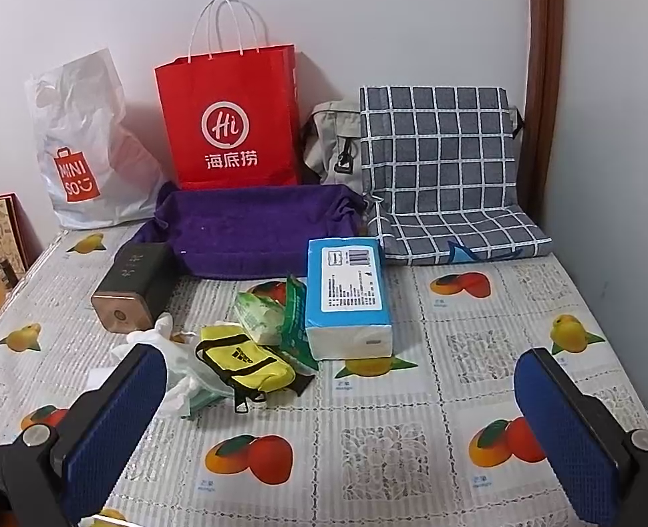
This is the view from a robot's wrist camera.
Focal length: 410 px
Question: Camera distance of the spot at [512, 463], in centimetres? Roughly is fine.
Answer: 32 cm

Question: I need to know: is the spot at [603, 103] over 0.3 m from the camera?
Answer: yes

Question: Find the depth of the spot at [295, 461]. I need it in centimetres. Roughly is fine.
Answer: 35 cm

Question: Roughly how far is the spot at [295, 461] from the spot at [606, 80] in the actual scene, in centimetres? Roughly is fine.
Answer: 70 cm

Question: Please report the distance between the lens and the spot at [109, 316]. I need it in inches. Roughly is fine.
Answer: 19 in

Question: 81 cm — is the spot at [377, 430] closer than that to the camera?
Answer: yes

